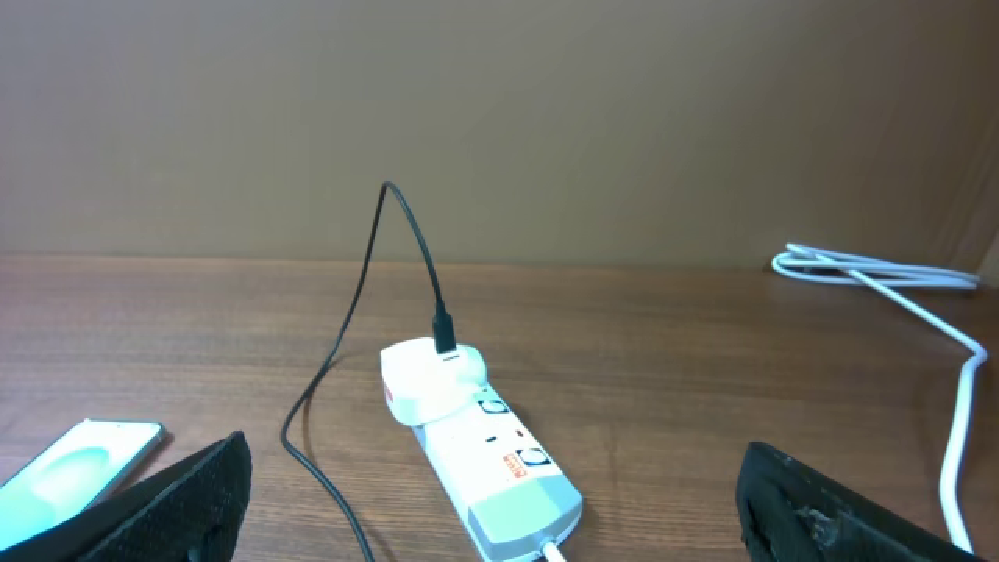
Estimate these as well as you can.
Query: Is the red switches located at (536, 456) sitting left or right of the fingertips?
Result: Right, that's it.
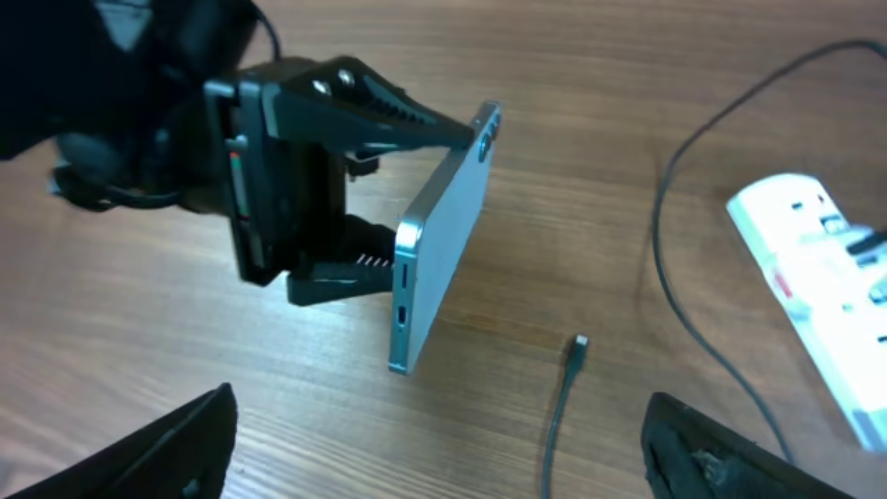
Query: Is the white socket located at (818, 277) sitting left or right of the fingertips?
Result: Right, that's it.
